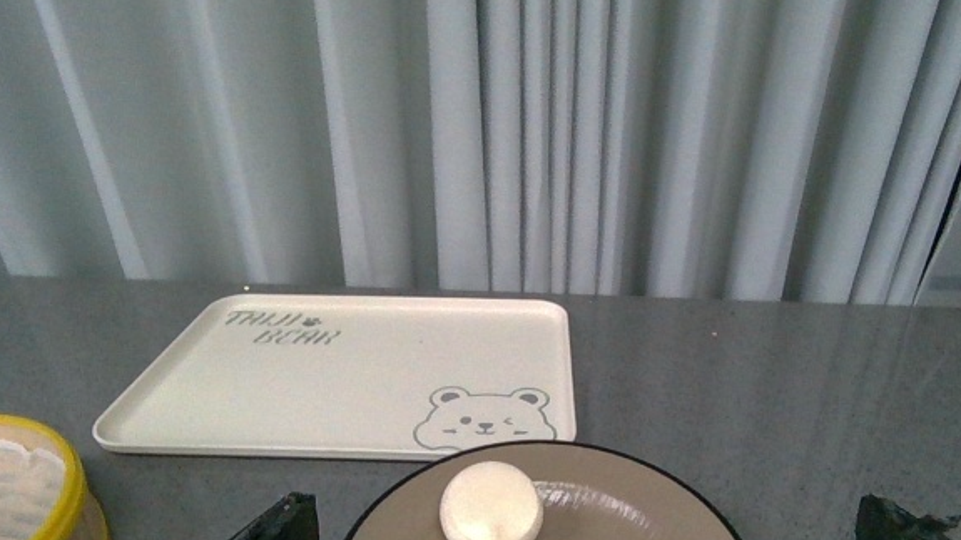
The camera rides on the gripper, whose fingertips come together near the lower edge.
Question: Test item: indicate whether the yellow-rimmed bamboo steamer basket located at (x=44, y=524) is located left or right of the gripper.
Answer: Going by the photo, left.

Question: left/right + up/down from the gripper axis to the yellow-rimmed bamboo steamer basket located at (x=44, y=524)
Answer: Shift 26.0 cm to the left and 17.8 cm down.

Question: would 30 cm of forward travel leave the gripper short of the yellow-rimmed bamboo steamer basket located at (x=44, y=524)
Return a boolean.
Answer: False

